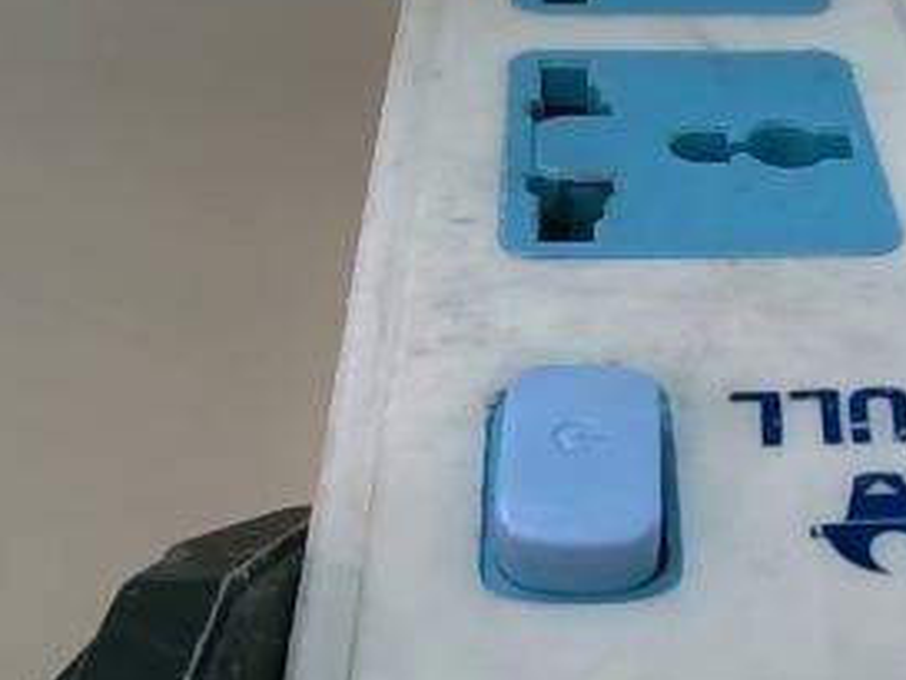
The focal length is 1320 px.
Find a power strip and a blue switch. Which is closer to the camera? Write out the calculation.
Power strip: pixel (715, 267), depth ~ 9.9 cm
Blue switch: pixel (572, 479), depth ~ 7.7 cm
Compare the depths: 7.7 < 9.9
Closer to the camera: blue switch
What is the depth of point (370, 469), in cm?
8.4
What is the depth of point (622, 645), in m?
0.074
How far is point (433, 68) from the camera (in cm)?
12.1
